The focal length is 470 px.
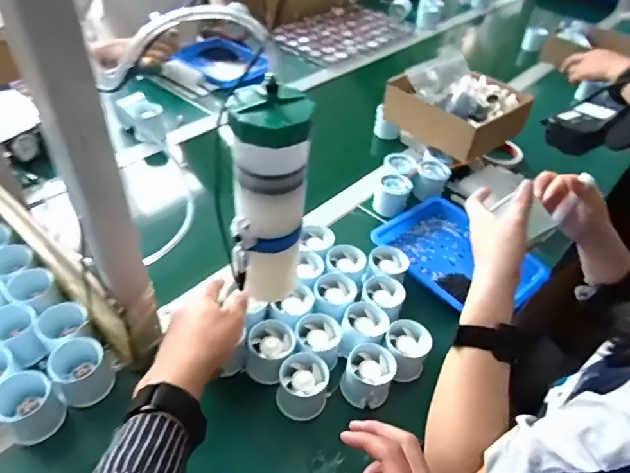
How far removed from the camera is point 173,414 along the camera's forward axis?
33.5 centimetres

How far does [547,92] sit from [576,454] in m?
1.221

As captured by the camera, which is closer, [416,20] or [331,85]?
[331,85]

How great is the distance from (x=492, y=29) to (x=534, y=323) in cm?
209.2

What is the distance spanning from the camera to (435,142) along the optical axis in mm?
819

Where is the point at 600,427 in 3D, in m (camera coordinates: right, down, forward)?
(0.221, 0.147, 0.356)

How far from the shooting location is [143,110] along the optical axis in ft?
2.902

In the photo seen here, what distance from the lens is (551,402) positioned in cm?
54.5

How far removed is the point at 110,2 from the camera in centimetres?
128.5

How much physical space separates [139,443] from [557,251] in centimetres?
67.3

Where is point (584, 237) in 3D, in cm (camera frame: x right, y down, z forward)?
(36.7, 0.1, 63.3)

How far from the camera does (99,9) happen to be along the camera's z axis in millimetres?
1279

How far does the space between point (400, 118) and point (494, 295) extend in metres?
0.489

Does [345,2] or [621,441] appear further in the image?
[345,2]

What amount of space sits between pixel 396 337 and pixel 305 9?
126.3 cm

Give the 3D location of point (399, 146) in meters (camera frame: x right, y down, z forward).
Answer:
(0.174, -0.185, 0.966)

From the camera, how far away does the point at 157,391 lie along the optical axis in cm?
34.4

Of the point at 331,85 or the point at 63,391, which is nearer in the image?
the point at 63,391

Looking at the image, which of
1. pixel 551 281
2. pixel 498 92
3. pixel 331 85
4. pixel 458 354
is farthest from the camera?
pixel 331 85

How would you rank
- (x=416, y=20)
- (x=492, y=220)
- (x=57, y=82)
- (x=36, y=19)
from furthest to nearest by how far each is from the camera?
(x=416, y=20) > (x=492, y=220) > (x=57, y=82) > (x=36, y=19)

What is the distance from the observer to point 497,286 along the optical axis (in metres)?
0.452

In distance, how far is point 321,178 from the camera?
1.269 metres

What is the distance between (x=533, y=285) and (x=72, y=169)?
2.044ft
